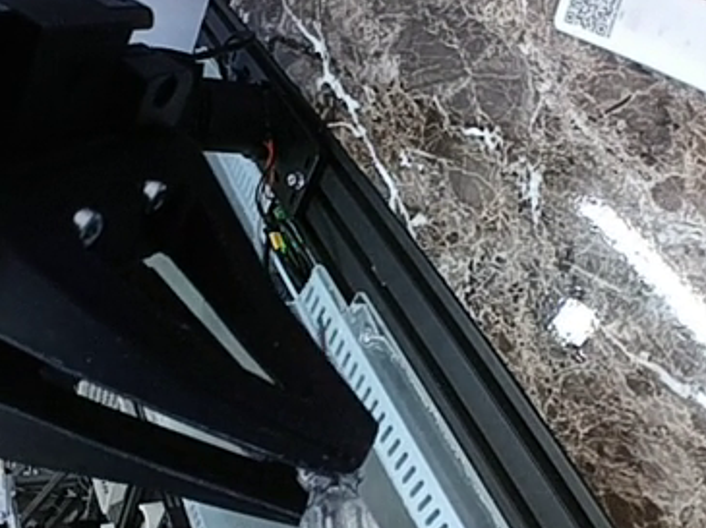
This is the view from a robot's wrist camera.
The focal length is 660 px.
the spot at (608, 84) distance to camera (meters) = 0.291
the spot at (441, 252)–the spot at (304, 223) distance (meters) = 0.159
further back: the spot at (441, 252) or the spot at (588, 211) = spot at (441, 252)
